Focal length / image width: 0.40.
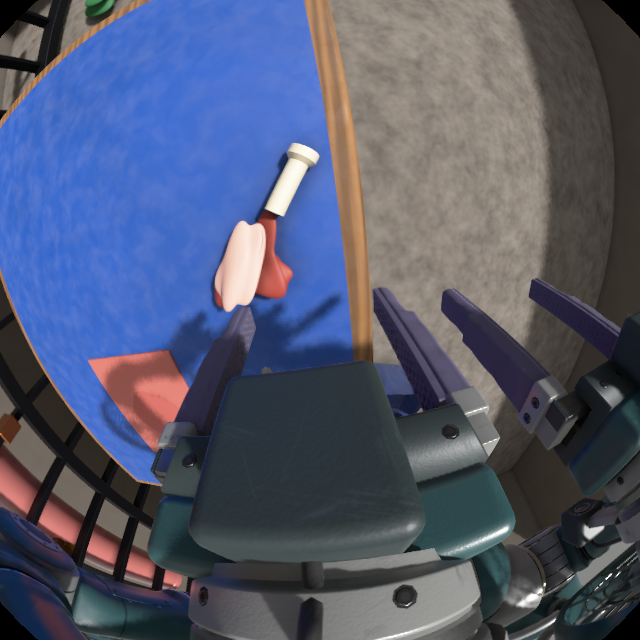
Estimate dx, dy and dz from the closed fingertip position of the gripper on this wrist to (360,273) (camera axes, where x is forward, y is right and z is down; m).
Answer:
(0.227, 0.068, -0.065)

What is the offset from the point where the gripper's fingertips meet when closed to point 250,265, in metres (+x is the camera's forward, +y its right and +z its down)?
(0.155, -0.086, -0.064)

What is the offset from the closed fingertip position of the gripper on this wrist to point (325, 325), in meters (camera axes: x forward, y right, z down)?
(0.265, 0.014, 0.017)

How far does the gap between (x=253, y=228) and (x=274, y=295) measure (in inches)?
3.86

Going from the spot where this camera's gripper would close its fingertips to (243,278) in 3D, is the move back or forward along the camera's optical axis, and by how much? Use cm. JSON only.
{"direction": "forward", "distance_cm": 15.9}

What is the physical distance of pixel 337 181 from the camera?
32.7 cm

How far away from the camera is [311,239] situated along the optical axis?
364 millimetres

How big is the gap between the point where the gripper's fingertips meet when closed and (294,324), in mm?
264

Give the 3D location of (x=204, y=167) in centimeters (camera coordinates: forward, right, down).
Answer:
(29.9, -16.6, -22.0)

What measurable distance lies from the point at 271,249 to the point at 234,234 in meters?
0.055

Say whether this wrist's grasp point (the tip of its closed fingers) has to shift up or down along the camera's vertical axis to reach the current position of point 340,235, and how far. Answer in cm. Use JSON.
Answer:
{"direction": "up", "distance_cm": 11.6}

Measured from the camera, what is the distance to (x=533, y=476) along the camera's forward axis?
2155 millimetres

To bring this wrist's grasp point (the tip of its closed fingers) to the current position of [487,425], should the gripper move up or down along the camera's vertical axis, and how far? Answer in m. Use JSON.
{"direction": "down", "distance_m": 0.040}

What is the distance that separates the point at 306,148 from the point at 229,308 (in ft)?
0.769

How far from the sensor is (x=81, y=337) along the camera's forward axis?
16.40 inches

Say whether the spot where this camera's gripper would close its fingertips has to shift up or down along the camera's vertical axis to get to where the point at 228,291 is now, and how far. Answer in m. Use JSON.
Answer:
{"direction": "up", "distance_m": 0.031}

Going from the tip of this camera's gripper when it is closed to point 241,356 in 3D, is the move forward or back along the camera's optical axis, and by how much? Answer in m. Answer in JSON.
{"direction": "back", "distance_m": 0.037}

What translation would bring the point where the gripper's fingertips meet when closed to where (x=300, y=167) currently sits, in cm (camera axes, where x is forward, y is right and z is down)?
(11.6, -2.0, -18.5)

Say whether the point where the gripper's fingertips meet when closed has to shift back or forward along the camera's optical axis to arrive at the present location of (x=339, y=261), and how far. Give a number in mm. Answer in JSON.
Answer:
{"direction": "forward", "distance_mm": 213}

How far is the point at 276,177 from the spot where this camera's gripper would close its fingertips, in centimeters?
24.8
